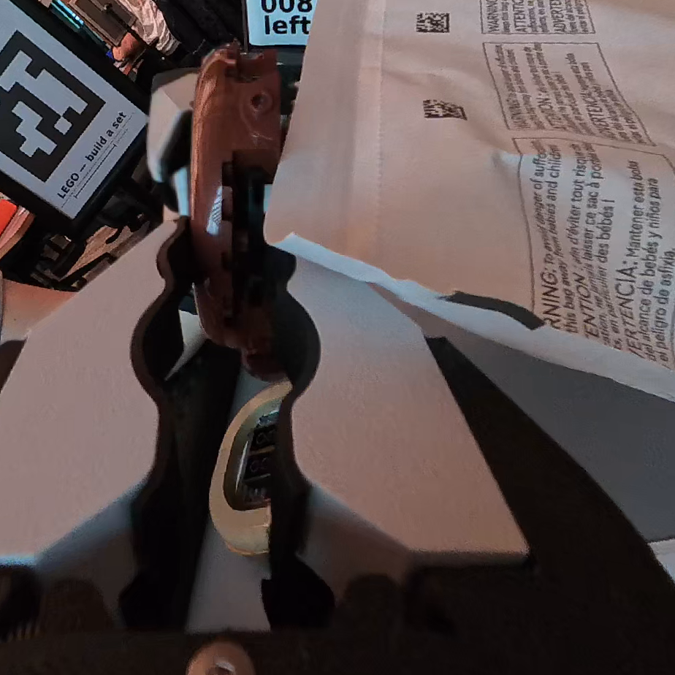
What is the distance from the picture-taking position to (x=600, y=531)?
0.08 metres

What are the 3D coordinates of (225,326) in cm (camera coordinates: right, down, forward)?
(-2.7, -0.3, 13.5)

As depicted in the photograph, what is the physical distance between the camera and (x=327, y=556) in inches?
2.95

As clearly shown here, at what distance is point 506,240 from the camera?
0.383ft

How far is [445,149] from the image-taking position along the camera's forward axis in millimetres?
124

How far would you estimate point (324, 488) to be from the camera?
74mm

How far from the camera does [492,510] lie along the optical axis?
0.07m

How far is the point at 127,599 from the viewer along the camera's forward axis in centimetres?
33.4

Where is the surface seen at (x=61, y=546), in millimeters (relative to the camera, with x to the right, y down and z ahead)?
(-31, 23, 63)

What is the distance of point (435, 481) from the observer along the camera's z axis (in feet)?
0.25

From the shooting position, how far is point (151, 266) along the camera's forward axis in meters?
0.11
